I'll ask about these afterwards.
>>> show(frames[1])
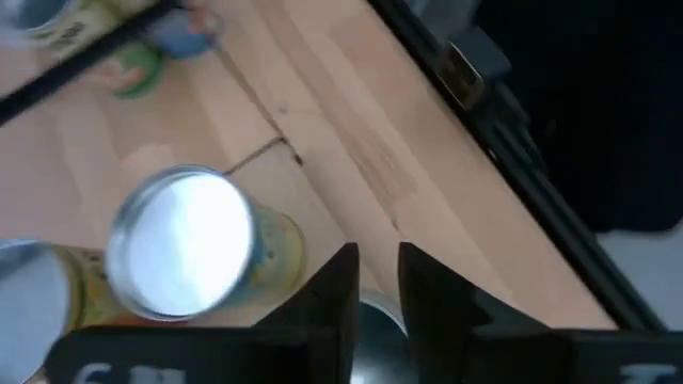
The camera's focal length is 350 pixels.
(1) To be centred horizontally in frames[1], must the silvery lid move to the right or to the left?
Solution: Right
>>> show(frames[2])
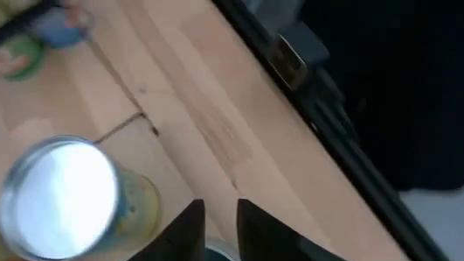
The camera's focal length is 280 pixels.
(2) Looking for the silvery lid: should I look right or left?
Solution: Left
